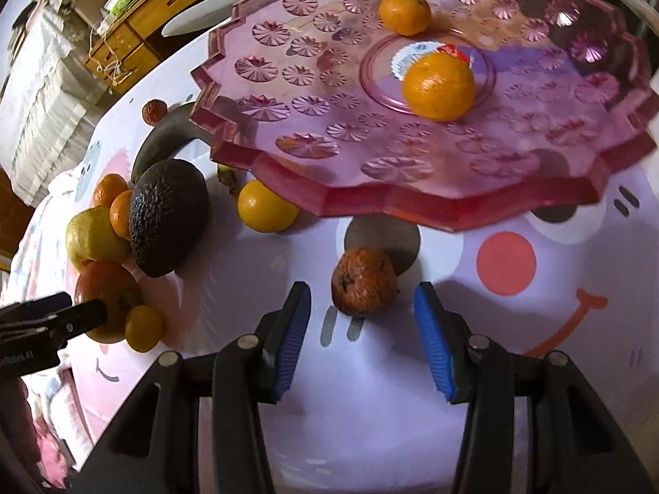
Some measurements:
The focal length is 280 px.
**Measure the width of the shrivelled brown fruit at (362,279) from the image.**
About 0.029 m

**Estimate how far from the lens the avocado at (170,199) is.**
About 0.136 m

